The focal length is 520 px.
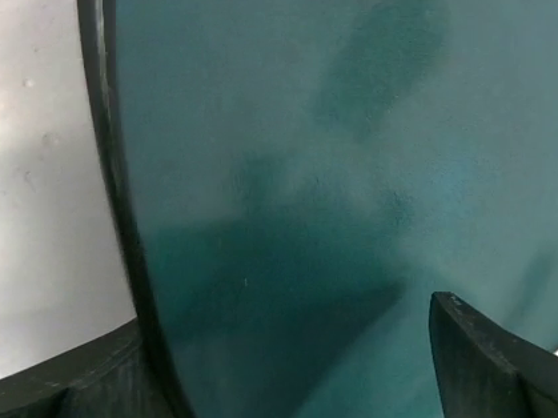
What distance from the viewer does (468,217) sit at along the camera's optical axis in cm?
16.3

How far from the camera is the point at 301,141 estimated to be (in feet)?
0.415

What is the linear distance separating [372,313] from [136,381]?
7.0 centimetres

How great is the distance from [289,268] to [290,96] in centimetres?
4.2

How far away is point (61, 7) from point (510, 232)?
0.149m

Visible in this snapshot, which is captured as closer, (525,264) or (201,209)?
(201,209)

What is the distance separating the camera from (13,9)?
121 mm

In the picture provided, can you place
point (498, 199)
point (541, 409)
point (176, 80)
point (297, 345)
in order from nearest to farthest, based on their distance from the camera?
point (541, 409) < point (176, 80) < point (297, 345) < point (498, 199)

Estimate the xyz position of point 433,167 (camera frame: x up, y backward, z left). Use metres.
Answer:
(0.012, -0.151, -0.045)

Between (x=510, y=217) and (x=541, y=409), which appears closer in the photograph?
(x=541, y=409)

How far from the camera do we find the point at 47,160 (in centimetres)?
13.0

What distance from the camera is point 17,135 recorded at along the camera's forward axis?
12.7cm

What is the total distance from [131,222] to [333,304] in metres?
0.058

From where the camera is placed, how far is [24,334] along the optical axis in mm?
137

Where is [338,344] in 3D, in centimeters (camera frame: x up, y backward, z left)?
(-3.8, -14.3, -1.7)

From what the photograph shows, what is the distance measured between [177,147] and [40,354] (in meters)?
0.071

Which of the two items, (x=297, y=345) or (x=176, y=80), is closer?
(x=176, y=80)

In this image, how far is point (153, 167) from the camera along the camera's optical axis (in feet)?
0.363

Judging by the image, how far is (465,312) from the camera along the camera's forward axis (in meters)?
0.117

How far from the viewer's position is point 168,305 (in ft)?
0.385

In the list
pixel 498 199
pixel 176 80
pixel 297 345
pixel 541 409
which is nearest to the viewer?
pixel 541 409

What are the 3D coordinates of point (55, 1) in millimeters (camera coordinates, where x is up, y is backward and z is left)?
(46, -124, 49)
